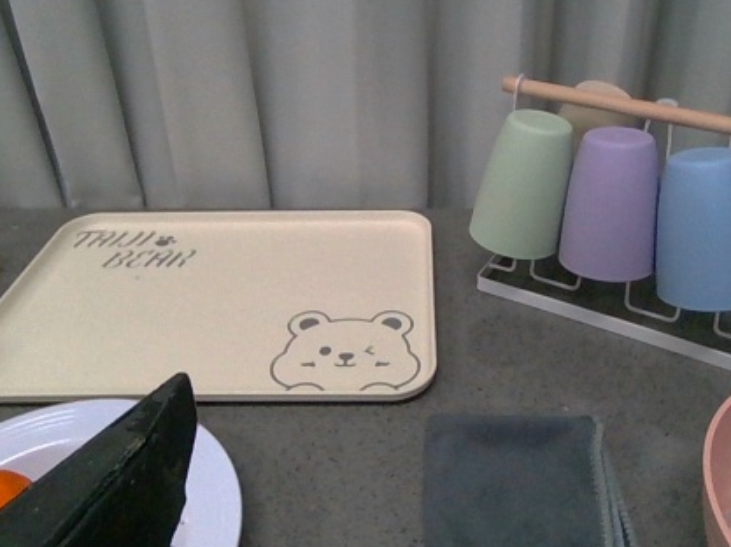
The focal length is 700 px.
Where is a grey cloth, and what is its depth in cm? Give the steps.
Pixel: (525, 502)
Opposite edges: (425, 505), (625, 508)
Size in the image = √((625 - 425)² + (508 - 505)²) = 200 px
True size ≈ 12.2 cm
Distance from the camera = focal length · true size / size in the image = 700 · 12.2 / 200 = 42.7 cm
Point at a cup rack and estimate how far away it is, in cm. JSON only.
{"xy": [614, 314], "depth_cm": 59.6}
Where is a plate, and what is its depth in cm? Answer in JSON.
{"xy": [207, 505], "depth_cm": 40.3}
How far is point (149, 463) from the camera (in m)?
0.084
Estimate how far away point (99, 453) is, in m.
0.080
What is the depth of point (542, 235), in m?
0.575
